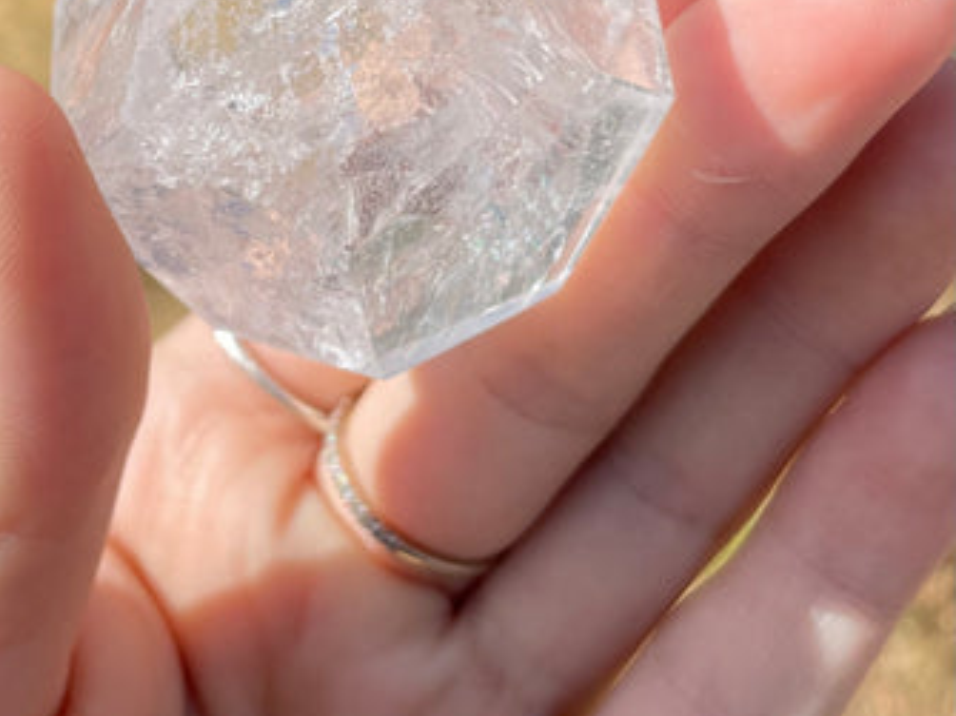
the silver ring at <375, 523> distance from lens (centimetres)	21.8
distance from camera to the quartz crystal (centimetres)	18.5
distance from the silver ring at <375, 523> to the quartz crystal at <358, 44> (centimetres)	5.6
